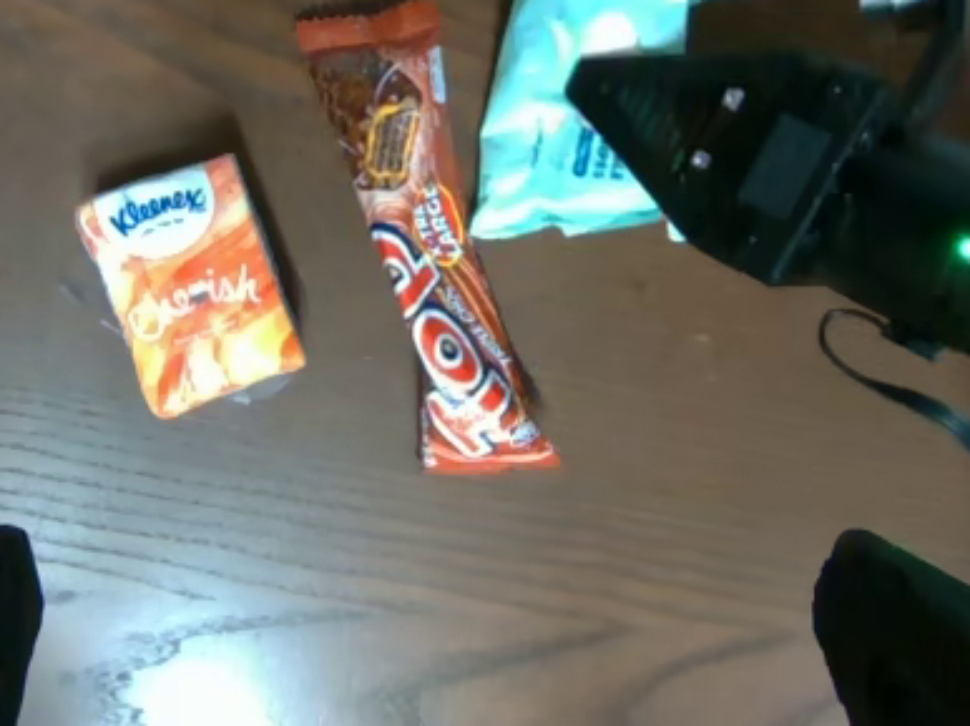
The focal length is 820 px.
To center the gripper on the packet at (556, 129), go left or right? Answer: right
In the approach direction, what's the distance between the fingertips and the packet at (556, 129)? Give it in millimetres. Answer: 221
